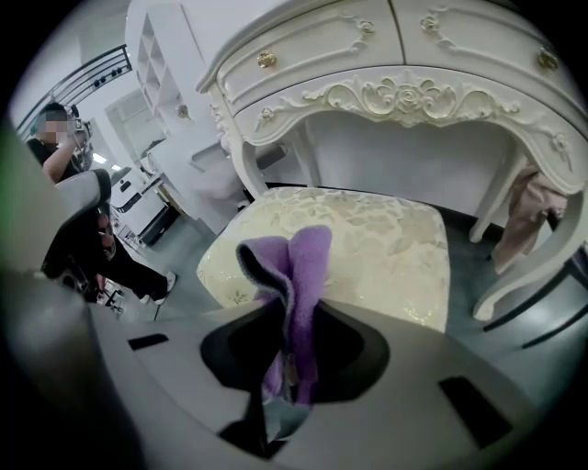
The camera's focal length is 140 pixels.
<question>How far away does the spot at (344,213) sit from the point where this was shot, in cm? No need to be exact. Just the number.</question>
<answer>18</answer>
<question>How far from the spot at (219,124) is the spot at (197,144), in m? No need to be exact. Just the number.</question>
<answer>0.61</answer>
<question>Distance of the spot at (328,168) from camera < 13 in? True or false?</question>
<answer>false</answer>
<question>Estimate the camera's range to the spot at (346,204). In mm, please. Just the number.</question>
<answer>194</answer>
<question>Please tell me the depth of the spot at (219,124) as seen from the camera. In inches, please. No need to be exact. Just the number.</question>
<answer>13</answer>
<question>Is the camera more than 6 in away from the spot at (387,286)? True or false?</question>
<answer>false</answer>
